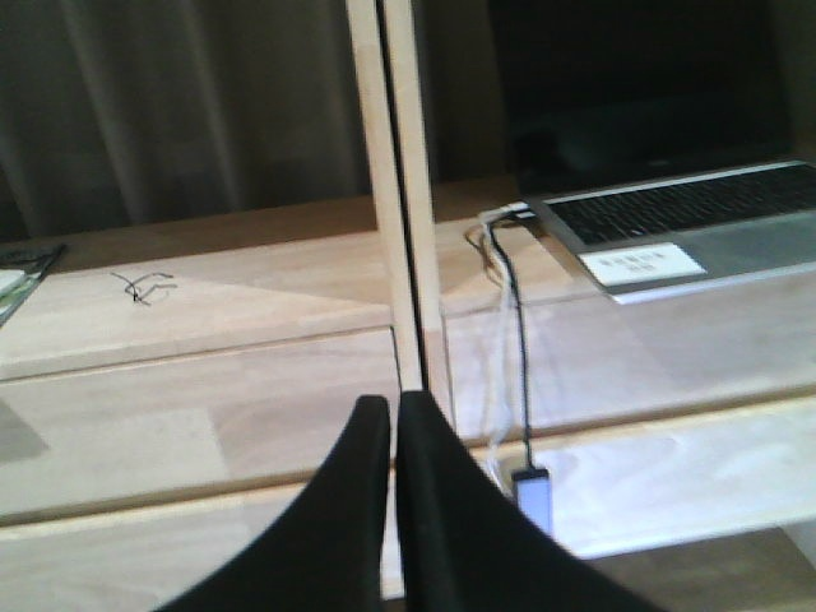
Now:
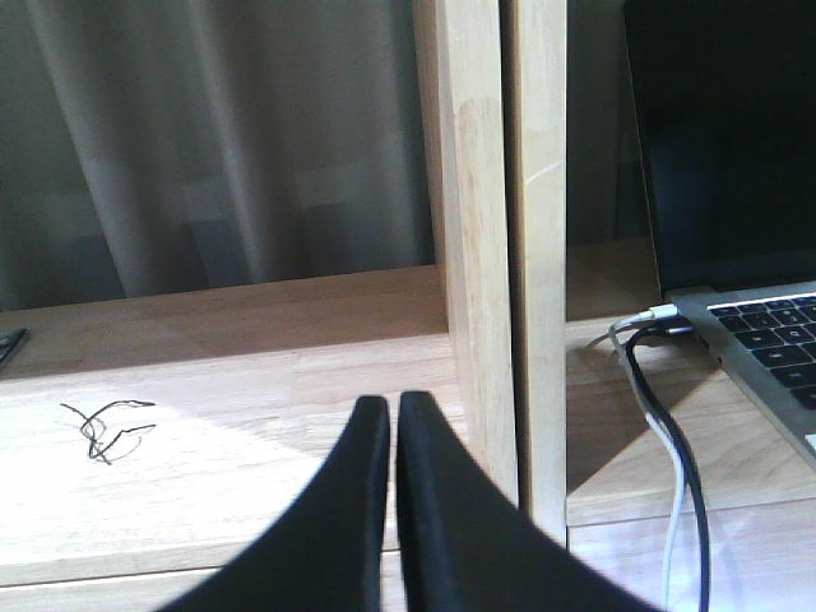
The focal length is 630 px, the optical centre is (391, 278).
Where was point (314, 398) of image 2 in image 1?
[284, 267]
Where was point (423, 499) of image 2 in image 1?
on the gripper
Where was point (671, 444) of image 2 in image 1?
[505, 268]
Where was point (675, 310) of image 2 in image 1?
[524, 205]
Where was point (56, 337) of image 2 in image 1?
[88, 249]
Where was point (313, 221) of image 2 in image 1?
[277, 168]
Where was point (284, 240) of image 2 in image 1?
[256, 183]
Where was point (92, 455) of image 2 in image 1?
[136, 301]
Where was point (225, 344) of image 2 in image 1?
[218, 245]
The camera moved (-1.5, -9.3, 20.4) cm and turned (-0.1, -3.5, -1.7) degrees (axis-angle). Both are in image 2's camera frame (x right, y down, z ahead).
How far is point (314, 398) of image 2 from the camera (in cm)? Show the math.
Same point in image 1: (284, 267)
Lens distortion: small
With the camera's turn undone = (284, 267) rotated by (0.1, 3.5, 1.7) degrees = (324, 263)
Disparity in y = 263 - 398 = -135 px
Pixels from centre = 263 - 278 = -15 px
Depth = (focal length * move down - pixels from centre * move ahead) / disparity = (630 * (-9.3) - (-15) * 20.4) / (-135) = (-5859 - (-306)) / (-135) = -5553 / (-135) = 41.1 cm
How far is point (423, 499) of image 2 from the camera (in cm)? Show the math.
Same point in image 1: it moves with the camera, so can't triangulate
Depth by eye ≈ 8.1 cm
